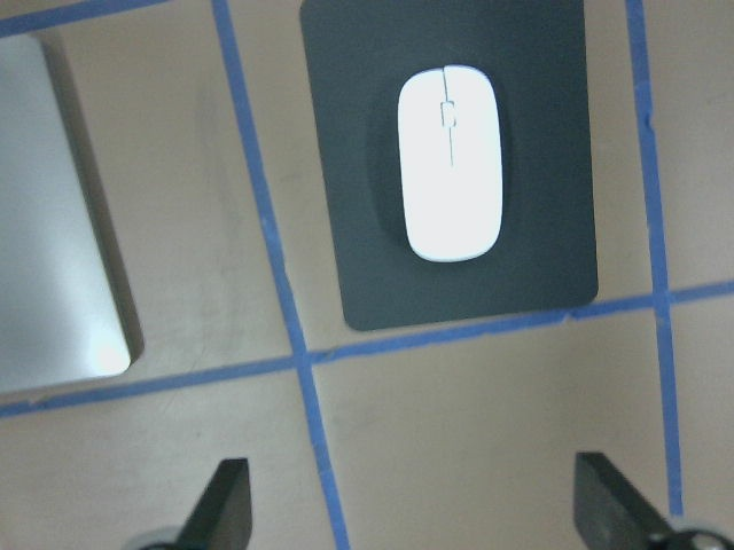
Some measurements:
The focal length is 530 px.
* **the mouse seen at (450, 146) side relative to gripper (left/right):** Right
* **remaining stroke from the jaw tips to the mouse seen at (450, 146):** 15.8 centimeters
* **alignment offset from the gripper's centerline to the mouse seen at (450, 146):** 3.4 centimeters right / 11.5 centimeters up
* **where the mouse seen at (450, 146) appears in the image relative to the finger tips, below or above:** Above
